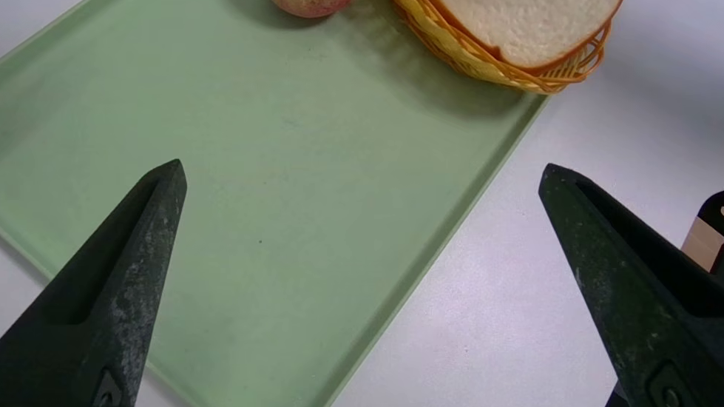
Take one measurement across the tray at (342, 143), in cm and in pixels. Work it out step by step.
Real size ≈ 27.2 cm
Opposite edges: (61, 17), (412, 288)
Size in pixels = √((412 - 61)² + (288 - 17)²) = 443 px
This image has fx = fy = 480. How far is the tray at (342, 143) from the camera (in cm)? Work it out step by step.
Distance = focal length · real size / size in pixels = 480 · 27.2 / 443 = 29.5 cm
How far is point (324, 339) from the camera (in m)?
0.271
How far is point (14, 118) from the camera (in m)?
0.275
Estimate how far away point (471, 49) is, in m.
0.293
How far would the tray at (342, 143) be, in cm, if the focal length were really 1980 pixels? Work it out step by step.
Distance = focal length · real size / size in pixels = 1980 · 27.2 / 443 = 121.6 cm
